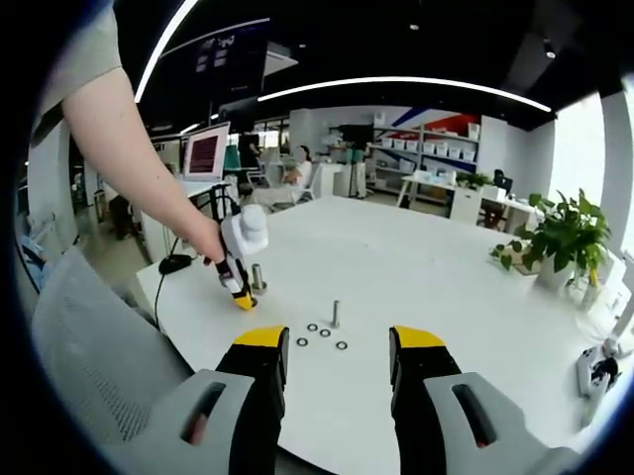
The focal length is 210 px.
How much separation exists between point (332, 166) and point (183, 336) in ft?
12.172

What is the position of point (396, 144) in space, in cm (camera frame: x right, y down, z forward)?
(163.6, -229.1, 477.7)

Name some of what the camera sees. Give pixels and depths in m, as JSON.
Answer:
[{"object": "wide white table", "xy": [475, 266], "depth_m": 0.555}]

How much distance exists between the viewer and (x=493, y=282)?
46.7 cm

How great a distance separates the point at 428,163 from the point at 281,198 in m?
3.875

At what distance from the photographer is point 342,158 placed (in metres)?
4.417

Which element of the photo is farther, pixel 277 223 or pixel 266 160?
pixel 266 160

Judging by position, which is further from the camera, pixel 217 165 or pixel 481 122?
pixel 481 122

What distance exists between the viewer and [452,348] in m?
0.286

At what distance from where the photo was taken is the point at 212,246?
0.272m

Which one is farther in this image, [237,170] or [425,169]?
[425,169]

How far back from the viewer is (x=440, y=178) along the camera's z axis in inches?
110.82

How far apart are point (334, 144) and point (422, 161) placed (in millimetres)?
2194

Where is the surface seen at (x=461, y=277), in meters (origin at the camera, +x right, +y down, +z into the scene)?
(0.363, 0.119, 0.500)

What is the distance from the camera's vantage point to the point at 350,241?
691mm

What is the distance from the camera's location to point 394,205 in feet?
13.800

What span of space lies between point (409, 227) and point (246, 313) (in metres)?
0.730

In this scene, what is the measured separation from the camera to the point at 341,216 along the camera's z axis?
0.945 m
